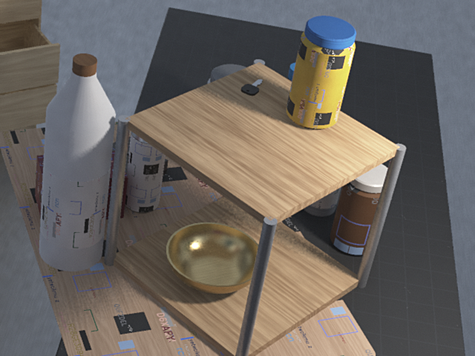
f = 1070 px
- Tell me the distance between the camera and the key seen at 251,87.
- 145cm
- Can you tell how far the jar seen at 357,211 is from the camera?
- 153cm
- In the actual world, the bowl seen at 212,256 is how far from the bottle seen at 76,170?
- 26cm
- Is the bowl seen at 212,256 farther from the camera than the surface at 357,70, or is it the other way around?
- the surface at 357,70
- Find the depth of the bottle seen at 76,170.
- 136cm
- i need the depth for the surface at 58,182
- 138cm
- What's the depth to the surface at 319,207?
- 164cm
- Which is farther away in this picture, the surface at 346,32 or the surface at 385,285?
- the surface at 385,285
